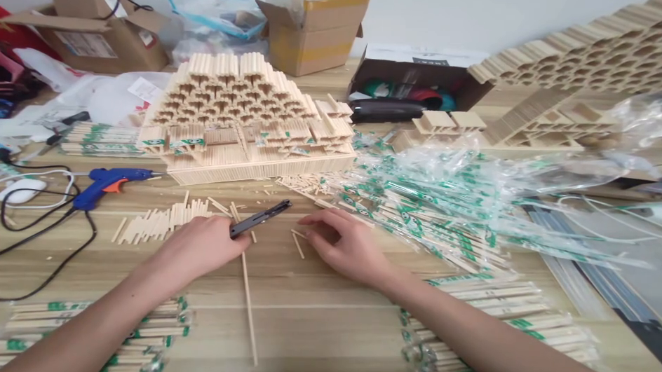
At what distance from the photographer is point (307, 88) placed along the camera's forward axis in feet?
2.313

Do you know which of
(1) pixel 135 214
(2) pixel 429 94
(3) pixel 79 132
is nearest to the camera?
(1) pixel 135 214

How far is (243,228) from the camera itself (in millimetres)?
298

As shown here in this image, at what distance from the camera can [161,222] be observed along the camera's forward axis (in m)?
0.315

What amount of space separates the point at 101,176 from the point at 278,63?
0.699 meters

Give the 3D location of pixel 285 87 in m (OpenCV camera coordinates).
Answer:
(-0.050, -0.145, 0.237)

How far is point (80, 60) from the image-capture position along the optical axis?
0.516 m

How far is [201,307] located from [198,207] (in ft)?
0.627

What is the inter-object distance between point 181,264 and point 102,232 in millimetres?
216

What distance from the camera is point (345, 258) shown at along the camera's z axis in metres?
0.292

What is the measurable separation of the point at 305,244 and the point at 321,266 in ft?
0.150

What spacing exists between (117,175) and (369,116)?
62.3 centimetres

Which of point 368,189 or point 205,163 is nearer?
point 205,163

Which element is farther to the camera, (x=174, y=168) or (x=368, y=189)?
(x=368, y=189)

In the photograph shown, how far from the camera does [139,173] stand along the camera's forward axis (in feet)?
1.142

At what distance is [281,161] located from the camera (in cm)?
37.5

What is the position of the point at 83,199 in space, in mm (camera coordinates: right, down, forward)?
(-403, 31, 289)

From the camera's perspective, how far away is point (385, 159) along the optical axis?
18.77 inches

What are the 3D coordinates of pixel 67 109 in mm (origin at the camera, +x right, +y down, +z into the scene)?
(-685, -269, 443)

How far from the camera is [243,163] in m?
0.361

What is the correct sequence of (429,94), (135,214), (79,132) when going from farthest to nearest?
(429,94) → (79,132) → (135,214)

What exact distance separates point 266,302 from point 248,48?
90.8 cm

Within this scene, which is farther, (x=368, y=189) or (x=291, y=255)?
(x=368, y=189)
